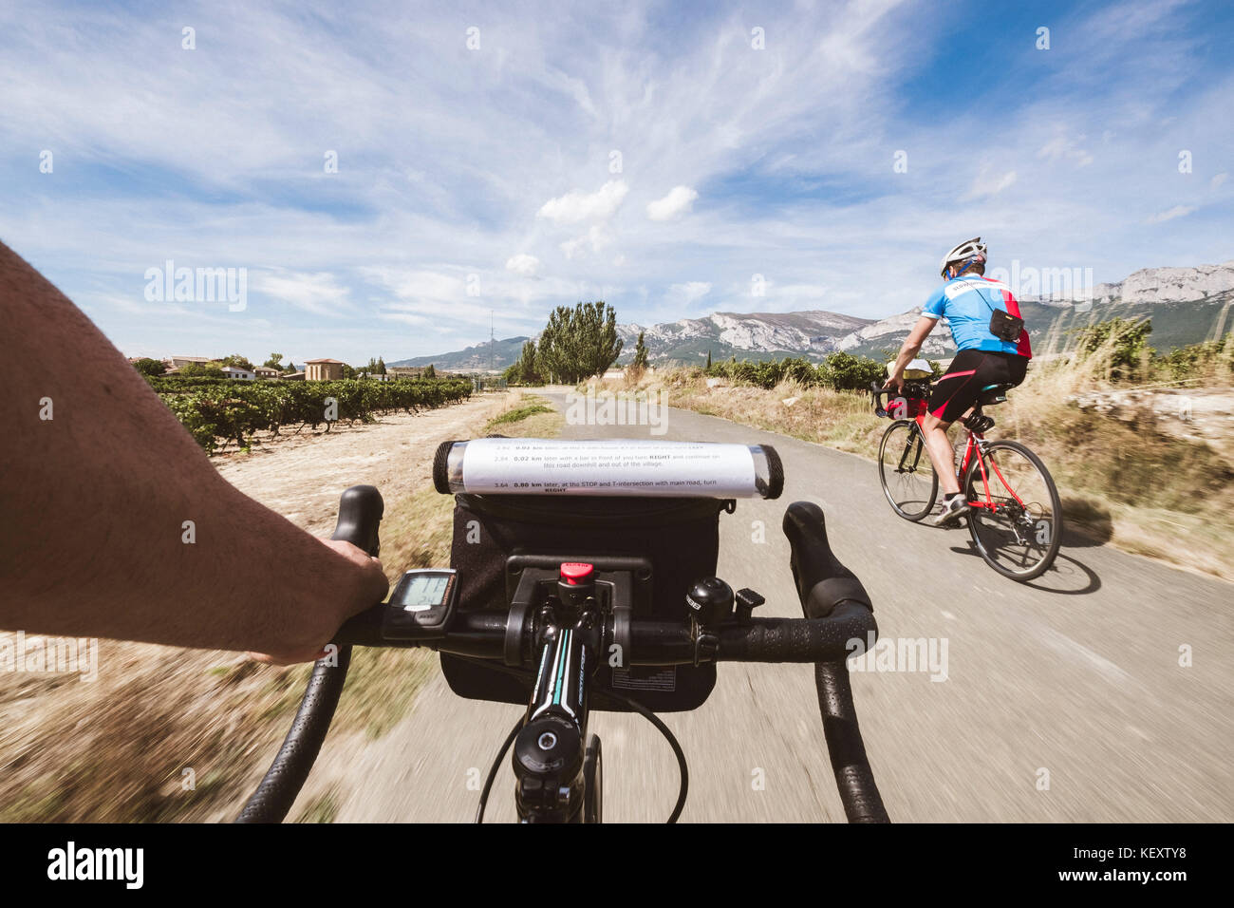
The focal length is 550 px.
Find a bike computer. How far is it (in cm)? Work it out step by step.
Location: (420, 604)
Edges: (387, 637), (455, 571)
Span in pixels = sqrt((455 - 387)**2 + (637 - 571)**2) = 95 px
Actual span ~ 7.0 cm
Distance = focal length * actual span / span in pixels = 550 * 7.0 / 95 = 40.5 cm
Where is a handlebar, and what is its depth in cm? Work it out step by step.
Location: (650, 646)
Edges: (315, 671), (872, 636)
Span in pixels = sqrt((872 - 315)**2 + (671 - 636)**2) = 558 px
Actual span ~ 43.1 cm
Distance = focal length * actual span / span in pixels = 550 * 43.1 / 558 = 42.5 cm
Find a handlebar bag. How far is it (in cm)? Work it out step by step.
Location: (581, 541)
Edges: (451, 566), (710, 576)
Span in pixels = sqrt((710 - 451)**2 + (576 - 566)**2) = 259 px
Actual span ~ 22.1 cm
Distance = focal length * actual span / span in pixels = 550 * 22.1 / 259 = 46.9 cm
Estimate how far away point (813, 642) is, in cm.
38.8
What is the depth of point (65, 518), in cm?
25.2
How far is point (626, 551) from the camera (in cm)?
46.0
